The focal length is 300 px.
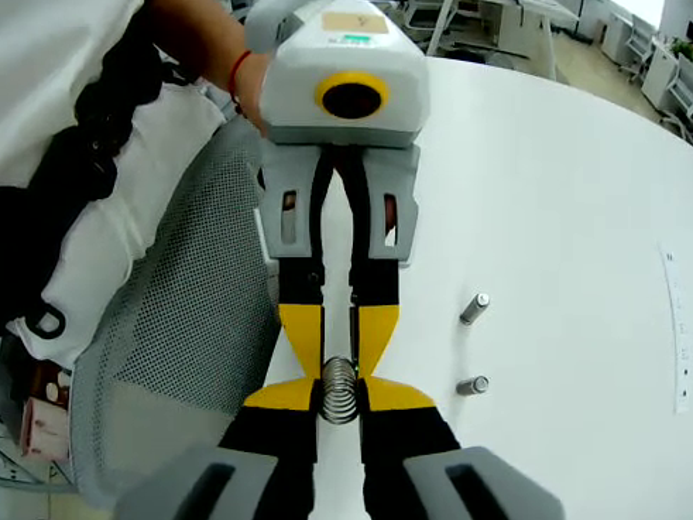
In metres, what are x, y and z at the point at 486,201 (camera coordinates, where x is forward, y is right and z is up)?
(0.375, 0.194, 0.078)

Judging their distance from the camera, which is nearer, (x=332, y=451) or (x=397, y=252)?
(x=397, y=252)

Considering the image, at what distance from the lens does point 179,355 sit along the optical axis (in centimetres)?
26.1

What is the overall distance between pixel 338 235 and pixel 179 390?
26.2cm

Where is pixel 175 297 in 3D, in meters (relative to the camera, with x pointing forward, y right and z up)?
(0.265, -0.172, -0.040)

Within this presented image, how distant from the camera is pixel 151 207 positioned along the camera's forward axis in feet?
0.61

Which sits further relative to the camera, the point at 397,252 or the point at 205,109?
the point at 205,109

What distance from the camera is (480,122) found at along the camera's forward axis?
456mm

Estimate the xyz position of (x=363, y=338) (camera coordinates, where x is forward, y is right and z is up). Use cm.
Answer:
(14.6, 0.9, -3.9)

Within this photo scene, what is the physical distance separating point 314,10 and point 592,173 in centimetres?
53.7

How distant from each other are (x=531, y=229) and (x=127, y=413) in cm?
50.8

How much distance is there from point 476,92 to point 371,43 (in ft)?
1.83

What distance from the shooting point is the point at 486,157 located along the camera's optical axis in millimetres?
414

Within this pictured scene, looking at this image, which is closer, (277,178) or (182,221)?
(277,178)

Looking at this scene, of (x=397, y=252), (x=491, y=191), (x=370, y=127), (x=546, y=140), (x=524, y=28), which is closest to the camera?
(x=370, y=127)

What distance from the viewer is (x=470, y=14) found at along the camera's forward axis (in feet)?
7.72

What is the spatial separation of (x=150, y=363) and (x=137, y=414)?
5.5 centimetres

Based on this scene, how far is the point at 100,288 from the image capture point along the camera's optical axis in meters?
0.16

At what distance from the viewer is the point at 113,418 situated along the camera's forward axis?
0.18 m

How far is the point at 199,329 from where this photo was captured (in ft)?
0.94

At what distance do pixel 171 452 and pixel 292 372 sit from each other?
16.2 cm

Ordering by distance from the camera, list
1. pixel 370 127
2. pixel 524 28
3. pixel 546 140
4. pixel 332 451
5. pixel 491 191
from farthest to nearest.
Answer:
pixel 524 28 → pixel 546 140 → pixel 491 191 → pixel 332 451 → pixel 370 127

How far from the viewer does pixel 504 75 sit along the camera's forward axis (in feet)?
1.76
